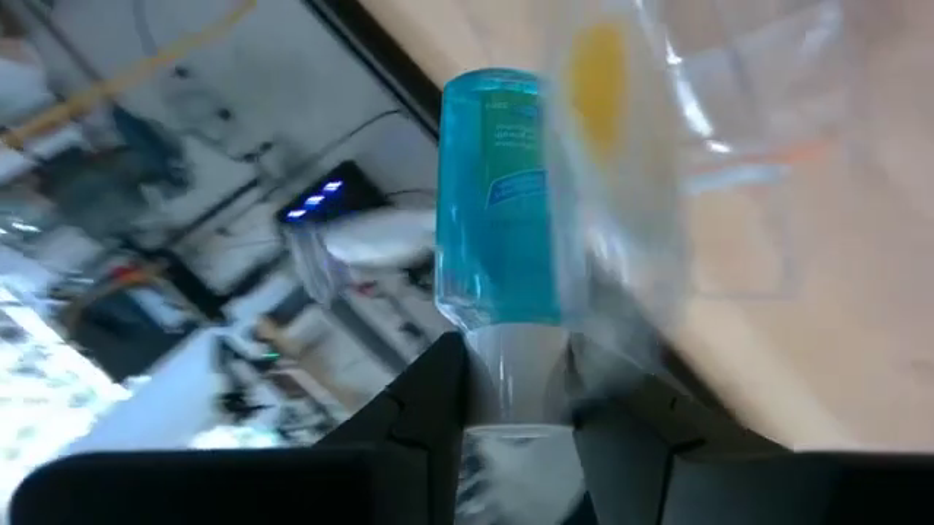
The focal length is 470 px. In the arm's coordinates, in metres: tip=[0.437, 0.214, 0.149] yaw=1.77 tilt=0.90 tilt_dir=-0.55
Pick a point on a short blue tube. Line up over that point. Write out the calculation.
Short blue tube: pixel (504, 204)
Spot straight below the gripper: (757, 69)
Offset right in the image ≈ -0.015 m
Offset up in the image ≈ 0.027 m (measured in the arm's xy plane; from this camera angle, the point appears below the landing spot)
Image right, in the arm's axes = (cos(yaw), sin(yaw)) = (cos(1.77), sin(1.77)) = (-0.198, 0.980)
Image up, in the arm's axes = (-sin(yaw), cos(yaw)) = (-0.980, -0.198)
Move = offset right × image right + offset up × image up = -0.015 × (-0.198, 0.980) + 0.027 × (-0.980, -0.198) = (-0.023, -0.020) m
New position = tip + move = (0.437, 0.214) + (-0.023, -0.020) = (0.414, 0.194) m
Length of the move = √((-0.023)² + (-0.020)²) = 0.030 m
Lined up already (within 0.02 m)? 0.030 ≥ 0.02, so no
